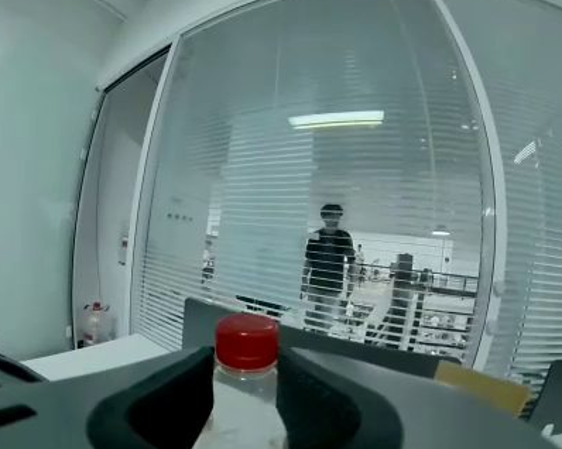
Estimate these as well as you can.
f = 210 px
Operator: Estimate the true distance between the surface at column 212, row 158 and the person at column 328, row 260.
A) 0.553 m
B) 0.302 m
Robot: A
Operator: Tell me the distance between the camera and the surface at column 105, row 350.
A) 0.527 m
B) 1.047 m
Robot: A
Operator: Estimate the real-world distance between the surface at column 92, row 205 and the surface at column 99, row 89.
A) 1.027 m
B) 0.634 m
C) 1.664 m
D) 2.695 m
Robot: A
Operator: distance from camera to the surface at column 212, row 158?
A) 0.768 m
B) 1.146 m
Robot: A
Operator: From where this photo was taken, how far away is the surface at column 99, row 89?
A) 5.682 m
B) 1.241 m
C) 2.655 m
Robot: B
